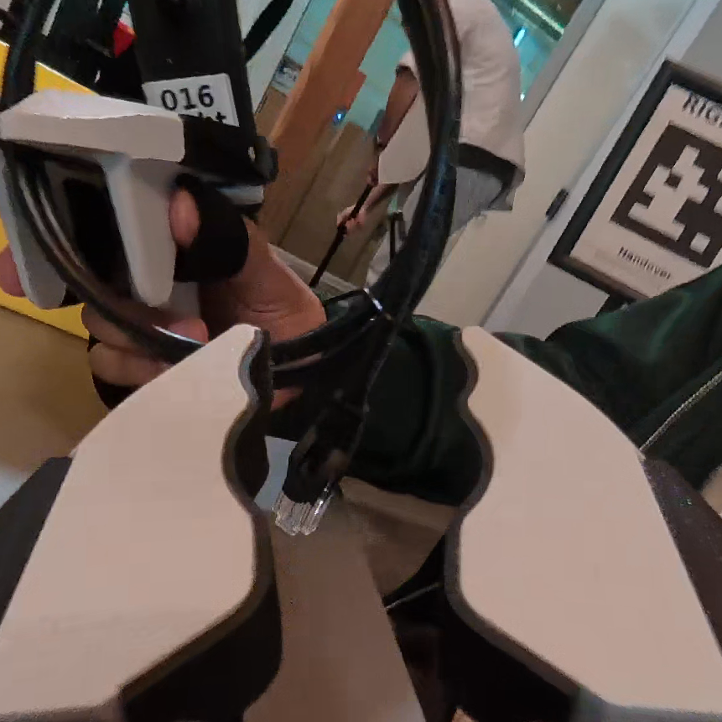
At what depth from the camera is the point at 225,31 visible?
29.0 cm

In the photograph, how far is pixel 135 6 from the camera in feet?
0.940

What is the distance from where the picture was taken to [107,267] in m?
0.247

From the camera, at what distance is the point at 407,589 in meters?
0.484

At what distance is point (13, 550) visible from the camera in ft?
0.259

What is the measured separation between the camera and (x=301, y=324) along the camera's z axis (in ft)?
0.930

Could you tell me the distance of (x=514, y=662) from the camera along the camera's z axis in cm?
6.6

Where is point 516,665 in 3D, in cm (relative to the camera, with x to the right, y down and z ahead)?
(1.6, 3.1, 6.6)

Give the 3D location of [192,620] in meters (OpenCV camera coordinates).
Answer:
(-0.018, 0.027, 0.070)

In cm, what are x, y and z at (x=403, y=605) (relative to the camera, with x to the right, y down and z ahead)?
(2.9, 16.7, 45.0)

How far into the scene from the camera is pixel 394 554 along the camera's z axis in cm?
58.7

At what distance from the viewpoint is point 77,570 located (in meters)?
0.076
